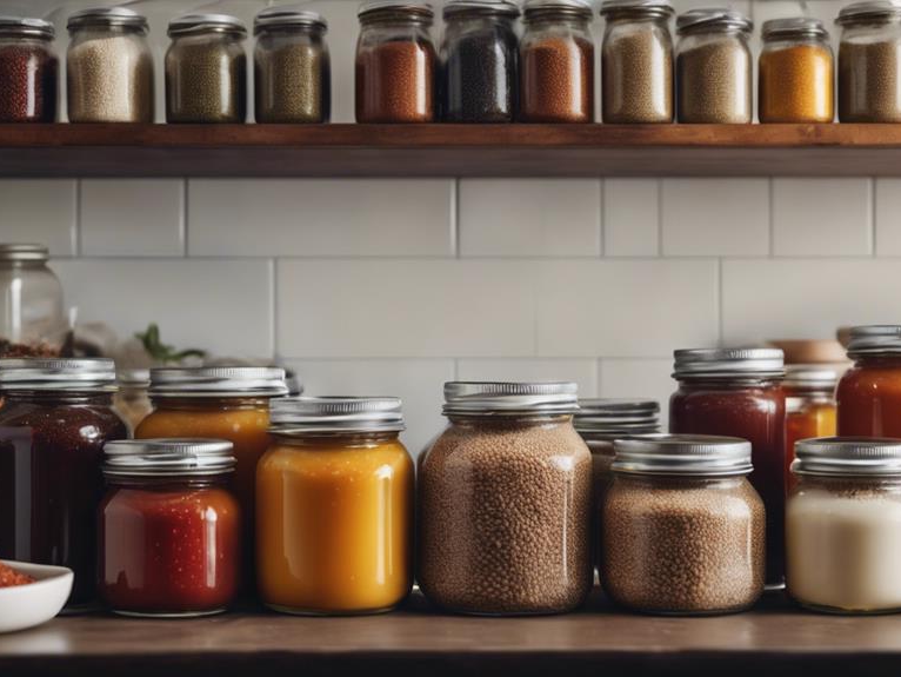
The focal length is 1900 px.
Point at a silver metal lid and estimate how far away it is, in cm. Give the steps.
Location: (682, 455)
Endpoints: (616, 453), (751, 456)
Apparent size = sqrt((751 - 616)**2 + (456 - 453)**2) = 135 px
True size ~ 7.4 cm
Depth = focal length * true size / apparent size = 1900 * 7.4 / 135 = 104.1 cm
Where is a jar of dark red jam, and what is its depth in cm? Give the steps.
Location: (742, 417)
Endpoints: (712, 349), (782, 583)
Apparent size = sqrt((782 - 712)**2 + (583 - 349)**2) = 244 px
True size ~ 14.5 cm
Depth = focal length * true size / apparent size = 1900 * 14.5 / 244 = 112.9 cm
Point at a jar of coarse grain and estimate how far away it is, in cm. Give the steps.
Location: (505, 503)
Endpoints: (502, 615), (509, 385)
Apparent size = sqrt((509 - 502)**2 + (615 - 385)**2) = 230 px
True size ~ 12.7 cm
Depth = focal length * true size / apparent size = 1900 * 12.7 / 230 = 104.9 cm
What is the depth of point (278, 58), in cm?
125.3
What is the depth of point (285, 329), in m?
1.487
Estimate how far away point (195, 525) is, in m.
1.035
